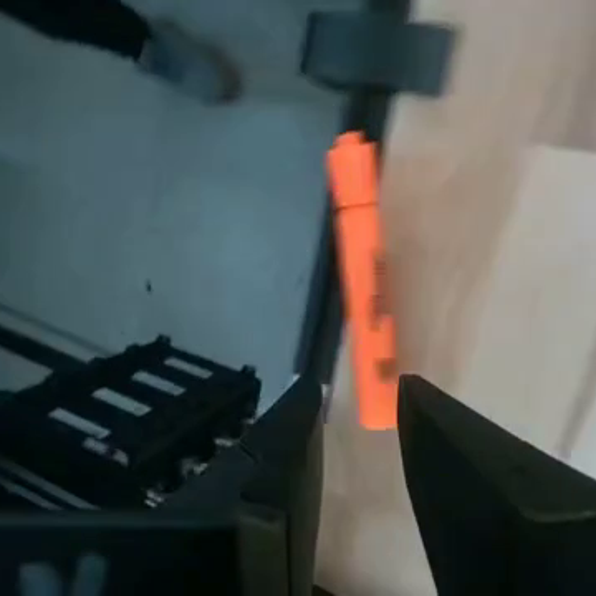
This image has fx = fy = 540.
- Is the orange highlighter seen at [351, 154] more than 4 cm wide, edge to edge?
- no
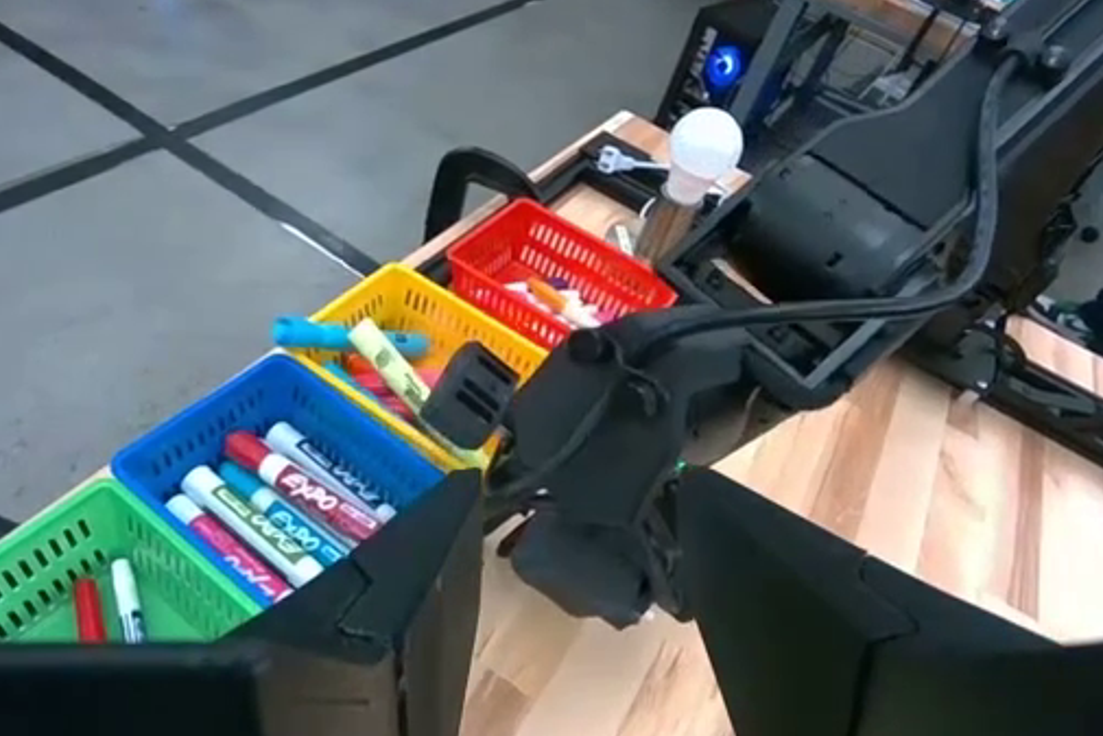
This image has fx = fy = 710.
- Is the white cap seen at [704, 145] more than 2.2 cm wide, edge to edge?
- yes
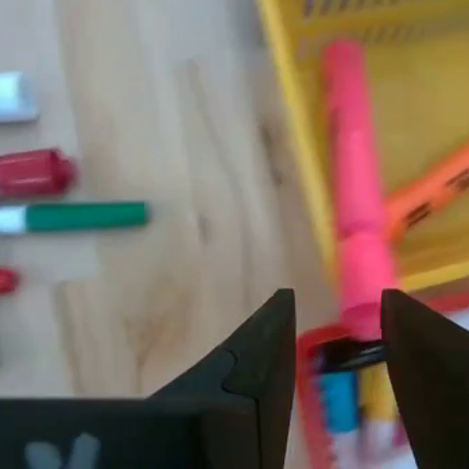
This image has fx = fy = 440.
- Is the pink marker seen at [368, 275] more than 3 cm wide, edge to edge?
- no
